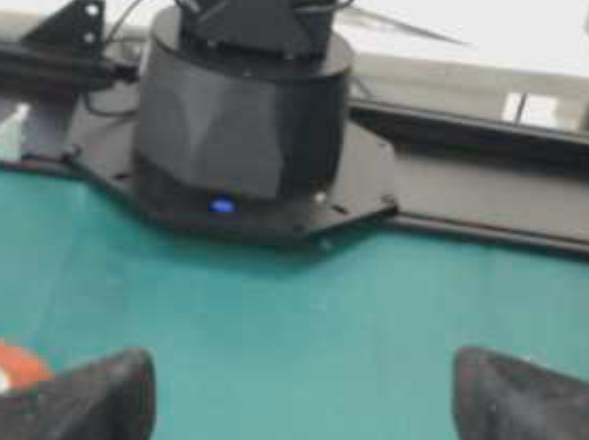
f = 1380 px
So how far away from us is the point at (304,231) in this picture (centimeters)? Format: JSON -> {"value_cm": 77.6}
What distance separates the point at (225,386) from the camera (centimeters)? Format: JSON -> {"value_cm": 65.6}
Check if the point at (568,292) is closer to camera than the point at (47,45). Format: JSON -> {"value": true}
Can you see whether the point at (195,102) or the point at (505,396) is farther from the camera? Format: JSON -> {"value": "point at (195,102)"}
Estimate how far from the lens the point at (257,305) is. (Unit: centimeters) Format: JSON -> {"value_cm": 72.9}
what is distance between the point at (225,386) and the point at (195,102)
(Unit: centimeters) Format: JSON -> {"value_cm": 18.1}
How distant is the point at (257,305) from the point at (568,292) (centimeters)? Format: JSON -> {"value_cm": 19.4}
